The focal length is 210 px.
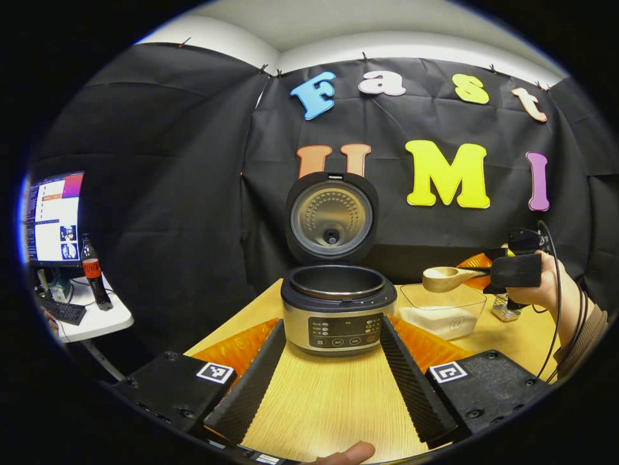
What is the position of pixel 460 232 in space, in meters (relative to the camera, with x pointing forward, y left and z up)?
(0.606, -0.555, 0.000)

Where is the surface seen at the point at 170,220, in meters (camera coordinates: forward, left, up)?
(0.694, 0.572, 0.055)

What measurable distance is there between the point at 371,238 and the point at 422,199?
35.8 centimetres

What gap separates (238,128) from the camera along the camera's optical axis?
0.84 metres

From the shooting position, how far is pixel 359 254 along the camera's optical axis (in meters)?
0.48

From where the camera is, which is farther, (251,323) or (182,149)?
(182,149)

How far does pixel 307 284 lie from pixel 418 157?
631mm

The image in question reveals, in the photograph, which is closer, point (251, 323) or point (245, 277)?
point (251, 323)

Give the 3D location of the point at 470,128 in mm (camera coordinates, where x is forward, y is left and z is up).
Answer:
(517, -615, 483)

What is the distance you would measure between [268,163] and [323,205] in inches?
20.93

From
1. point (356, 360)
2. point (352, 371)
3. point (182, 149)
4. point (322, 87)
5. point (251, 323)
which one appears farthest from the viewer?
point (322, 87)

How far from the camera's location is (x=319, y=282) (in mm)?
440

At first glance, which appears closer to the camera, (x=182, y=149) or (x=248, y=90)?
(x=182, y=149)

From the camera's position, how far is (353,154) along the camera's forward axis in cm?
74.4

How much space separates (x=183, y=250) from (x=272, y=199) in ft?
1.49

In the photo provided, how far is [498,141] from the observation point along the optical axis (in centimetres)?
46.4

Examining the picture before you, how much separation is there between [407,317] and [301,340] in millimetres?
222

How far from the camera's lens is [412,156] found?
64.2 centimetres

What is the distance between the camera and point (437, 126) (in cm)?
57.9

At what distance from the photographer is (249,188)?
87.9 centimetres

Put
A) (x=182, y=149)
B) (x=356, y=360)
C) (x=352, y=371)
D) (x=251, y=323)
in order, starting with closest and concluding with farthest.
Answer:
1. (x=352, y=371)
2. (x=356, y=360)
3. (x=251, y=323)
4. (x=182, y=149)

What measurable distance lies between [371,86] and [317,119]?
1.034 feet

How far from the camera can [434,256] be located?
661 millimetres
